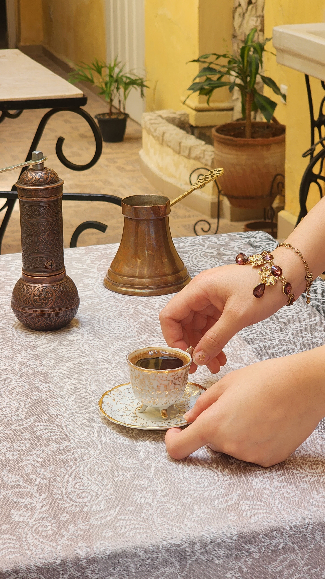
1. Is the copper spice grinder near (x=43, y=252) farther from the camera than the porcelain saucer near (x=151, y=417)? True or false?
True.
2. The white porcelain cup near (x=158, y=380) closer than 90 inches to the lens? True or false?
True.
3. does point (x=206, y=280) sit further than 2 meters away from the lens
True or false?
False.
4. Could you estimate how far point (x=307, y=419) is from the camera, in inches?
37.8 inches.
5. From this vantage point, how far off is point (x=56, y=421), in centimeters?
104.1 centimeters.
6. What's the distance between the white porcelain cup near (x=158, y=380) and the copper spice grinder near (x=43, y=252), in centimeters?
28.6 centimeters.
